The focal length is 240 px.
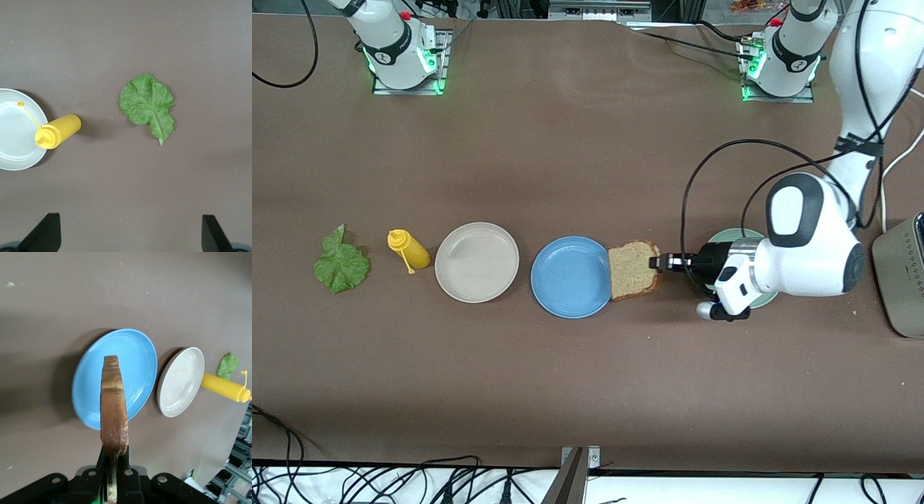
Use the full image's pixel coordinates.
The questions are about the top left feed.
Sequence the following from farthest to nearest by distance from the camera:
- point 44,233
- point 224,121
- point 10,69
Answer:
1. point 10,69
2. point 224,121
3. point 44,233

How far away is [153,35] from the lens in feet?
1.779

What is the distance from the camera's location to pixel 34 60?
1.916 ft

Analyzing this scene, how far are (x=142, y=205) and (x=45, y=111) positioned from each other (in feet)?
1.112

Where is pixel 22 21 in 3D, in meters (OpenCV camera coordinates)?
(-0.232, -0.236, 0.570)

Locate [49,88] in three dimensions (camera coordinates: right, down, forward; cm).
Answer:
(-17.9, -8.8, 59.3)

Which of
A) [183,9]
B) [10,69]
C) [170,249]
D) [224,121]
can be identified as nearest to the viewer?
[183,9]

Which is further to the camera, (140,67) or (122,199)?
(122,199)

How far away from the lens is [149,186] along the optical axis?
2.005 ft

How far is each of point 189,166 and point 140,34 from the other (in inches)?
13.19

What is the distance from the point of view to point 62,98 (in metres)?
0.594

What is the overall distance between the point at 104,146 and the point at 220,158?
289 millimetres

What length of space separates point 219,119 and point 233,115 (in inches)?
1.32

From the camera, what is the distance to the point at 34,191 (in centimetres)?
65.1

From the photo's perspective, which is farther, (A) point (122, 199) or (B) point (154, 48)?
(A) point (122, 199)

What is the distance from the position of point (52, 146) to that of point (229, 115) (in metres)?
0.397

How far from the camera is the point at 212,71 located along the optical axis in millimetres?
540

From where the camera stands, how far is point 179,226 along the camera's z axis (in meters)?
0.623

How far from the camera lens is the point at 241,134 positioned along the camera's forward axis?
0.559m

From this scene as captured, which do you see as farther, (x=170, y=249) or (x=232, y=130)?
(x=170, y=249)

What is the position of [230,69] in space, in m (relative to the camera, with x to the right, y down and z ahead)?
(0.241, -0.130, 0.534)

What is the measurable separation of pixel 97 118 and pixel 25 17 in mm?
273

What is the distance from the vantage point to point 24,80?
1.955 feet
